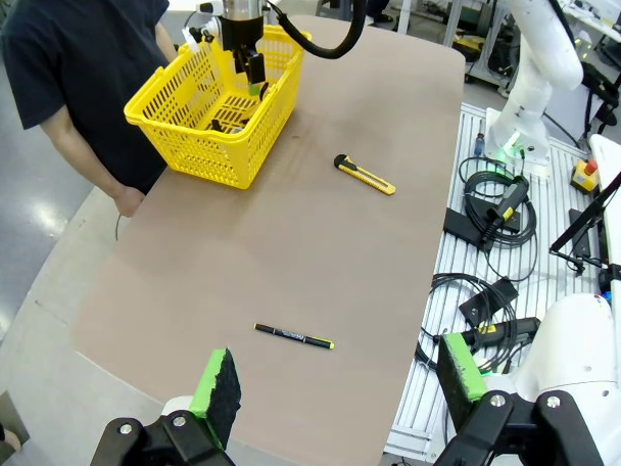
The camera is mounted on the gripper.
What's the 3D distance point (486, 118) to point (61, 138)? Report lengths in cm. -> 118.7
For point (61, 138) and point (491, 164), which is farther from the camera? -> point (491, 164)
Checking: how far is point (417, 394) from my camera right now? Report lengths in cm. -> 66.8
